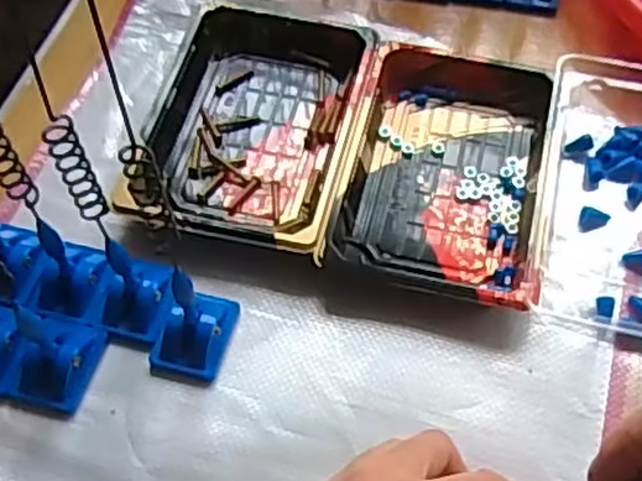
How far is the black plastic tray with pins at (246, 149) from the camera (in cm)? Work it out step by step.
Endpoints: (278, 14), (223, 238)
Physical span ≈ 13.0 cm
Apparent span = sqrt((278 - 223)^2 + (238 - 14)^2) = 231 px
Focal length ≈ 780 px
Distance from the camera = focal length * physical span / apparent span = 780 * 13.0 / 231 = 43.9 cm
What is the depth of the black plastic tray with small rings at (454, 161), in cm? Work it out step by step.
Endpoints: (476, 59), (428, 290)
Physical span ≈ 12.9 cm
Apparent span = sqrt((476 - 428)^2 + (290 - 59)^2) = 236 px
Distance from the camera = focal length * physical span / apparent span = 780 * 12.9 / 236 = 42.6 cm
